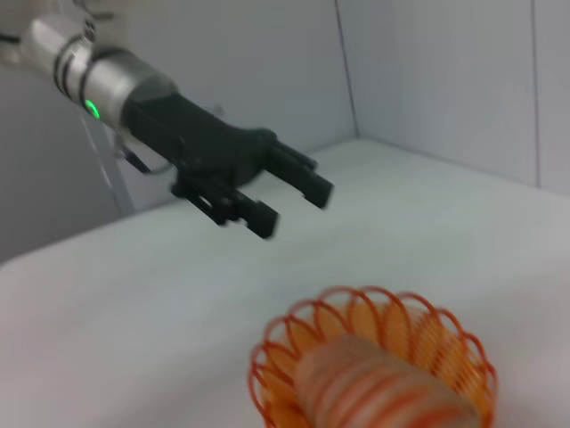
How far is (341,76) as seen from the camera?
3.001 feet

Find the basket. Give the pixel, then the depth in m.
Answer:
(268,375), 0.357 m

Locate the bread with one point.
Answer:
(383, 392)

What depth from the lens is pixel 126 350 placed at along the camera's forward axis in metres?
0.49

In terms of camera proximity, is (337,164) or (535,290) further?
(337,164)

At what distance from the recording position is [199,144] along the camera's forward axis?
0.39 meters

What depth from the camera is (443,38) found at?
2.146 ft

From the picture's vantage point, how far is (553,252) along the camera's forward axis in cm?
47.7

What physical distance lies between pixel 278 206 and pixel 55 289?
0.966ft

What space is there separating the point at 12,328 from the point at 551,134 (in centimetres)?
59.7

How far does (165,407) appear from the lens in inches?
15.83

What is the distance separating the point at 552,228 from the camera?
0.51m

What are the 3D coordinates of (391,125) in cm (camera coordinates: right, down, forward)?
(15.6, -13.9, 83.7)

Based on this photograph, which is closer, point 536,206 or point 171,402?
point 171,402

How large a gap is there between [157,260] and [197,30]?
0.36 m

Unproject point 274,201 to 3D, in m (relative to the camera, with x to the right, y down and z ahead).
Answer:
(-0.022, -0.019, 0.752)

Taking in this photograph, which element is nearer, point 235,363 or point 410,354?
point 410,354

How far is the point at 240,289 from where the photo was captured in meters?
0.54

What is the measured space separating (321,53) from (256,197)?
0.913ft
